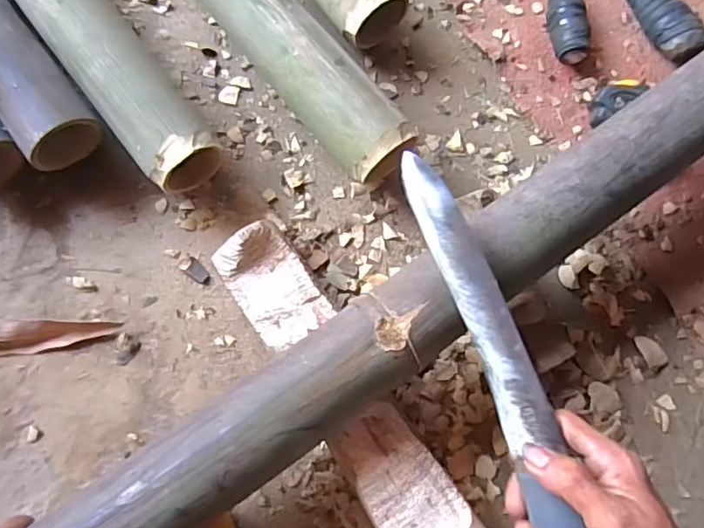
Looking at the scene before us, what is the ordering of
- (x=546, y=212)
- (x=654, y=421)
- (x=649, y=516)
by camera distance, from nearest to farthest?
1. (x=649, y=516)
2. (x=546, y=212)
3. (x=654, y=421)

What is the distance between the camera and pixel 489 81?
0.58 m

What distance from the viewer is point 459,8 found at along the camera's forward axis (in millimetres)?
586

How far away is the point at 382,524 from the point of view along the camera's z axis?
18.01 inches

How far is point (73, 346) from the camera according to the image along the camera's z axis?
506 millimetres

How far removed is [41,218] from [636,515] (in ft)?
1.68

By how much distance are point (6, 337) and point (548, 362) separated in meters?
0.46

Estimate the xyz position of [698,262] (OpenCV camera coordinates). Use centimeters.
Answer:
(31.9, -0.4, 55.5)

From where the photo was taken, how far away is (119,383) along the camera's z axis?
19.64 inches

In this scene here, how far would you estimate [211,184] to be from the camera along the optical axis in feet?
1.77

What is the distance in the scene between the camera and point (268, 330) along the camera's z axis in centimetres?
47.9

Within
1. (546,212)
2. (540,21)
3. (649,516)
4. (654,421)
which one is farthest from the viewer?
(540,21)

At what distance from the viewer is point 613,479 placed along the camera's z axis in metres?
0.35

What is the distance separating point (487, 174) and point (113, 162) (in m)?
0.36

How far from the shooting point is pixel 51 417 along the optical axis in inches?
20.02

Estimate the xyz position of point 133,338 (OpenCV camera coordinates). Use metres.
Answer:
(-0.197, 0.065, 0.511)

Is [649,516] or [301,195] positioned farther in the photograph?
[301,195]

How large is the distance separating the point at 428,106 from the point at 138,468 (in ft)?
1.35

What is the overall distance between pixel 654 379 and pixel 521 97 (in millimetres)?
288

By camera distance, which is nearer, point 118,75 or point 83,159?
point 118,75

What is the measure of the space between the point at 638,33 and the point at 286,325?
46.6cm

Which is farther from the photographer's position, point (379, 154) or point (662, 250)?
point (662, 250)

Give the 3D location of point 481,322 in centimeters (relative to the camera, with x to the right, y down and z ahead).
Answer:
(8.7, 3.8, 40.0)
